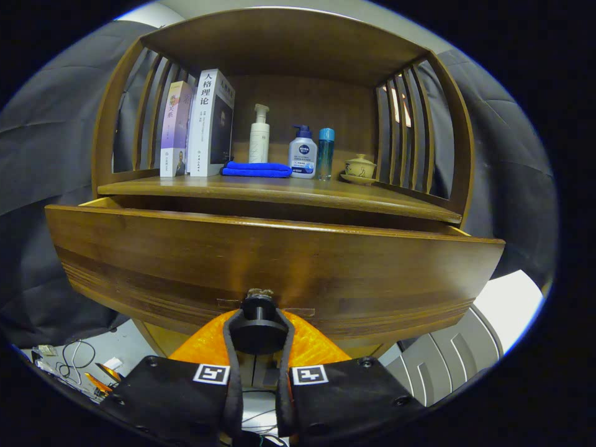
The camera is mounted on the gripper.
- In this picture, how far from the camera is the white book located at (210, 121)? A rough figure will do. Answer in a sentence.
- The camera is separated from the white book located at (210, 121) by 0.30 meters.
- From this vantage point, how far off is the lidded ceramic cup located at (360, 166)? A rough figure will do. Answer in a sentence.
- Judging by eye, the lidded ceramic cup located at (360, 166) is 0.44 meters from the camera.
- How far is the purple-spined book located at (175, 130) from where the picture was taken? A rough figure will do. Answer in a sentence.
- The distance between the lens and the purple-spined book located at (175, 130) is 0.29 meters.
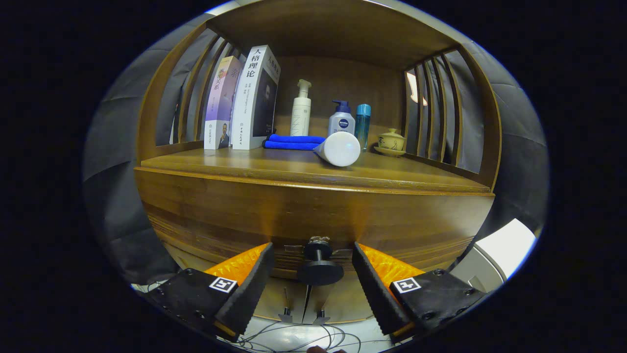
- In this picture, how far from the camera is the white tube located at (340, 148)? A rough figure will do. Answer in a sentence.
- The camera is separated from the white tube located at (340, 148) by 0.15 meters.
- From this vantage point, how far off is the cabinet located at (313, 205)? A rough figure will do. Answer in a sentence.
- Judging by eye, the cabinet located at (313, 205) is 0.13 meters from the camera.
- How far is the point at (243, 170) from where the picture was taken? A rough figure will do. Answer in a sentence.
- The distance between the lens and the point at (243, 170) is 0.13 meters.
